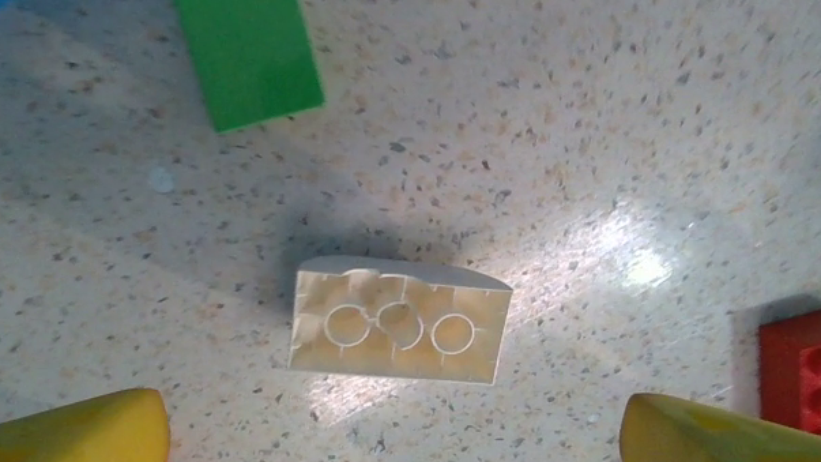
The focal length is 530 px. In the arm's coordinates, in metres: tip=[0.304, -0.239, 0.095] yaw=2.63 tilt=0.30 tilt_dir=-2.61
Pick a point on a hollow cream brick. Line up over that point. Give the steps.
Hollow cream brick: pixel (399, 325)
Where the gripper would land: (359, 296)
Error right in the image ≈ 0.012 m
Error up in the image ≈ -0.008 m
Image right, in the arm's axes = (cos(yaw), sin(yaw)) = (cos(2.63), sin(2.63)) = (-0.872, 0.490)
Image up, in the arm's axes = (-sin(yaw), cos(yaw)) = (-0.490, -0.872)
Move = error right · image right + error up · image up = 0.012 · (-0.872, 0.490) + (-0.008) · (-0.490, -0.872) = (-0.007, 0.013) m
Goal = tip + move = (0.304, -0.239) + (-0.007, 0.013) = (0.297, -0.226) m
Length of the move = √((-0.007)² + 0.013²) = 0.015 m
Lined up to begin with (within 0.02 m)? 0.015 < 0.02, so yes
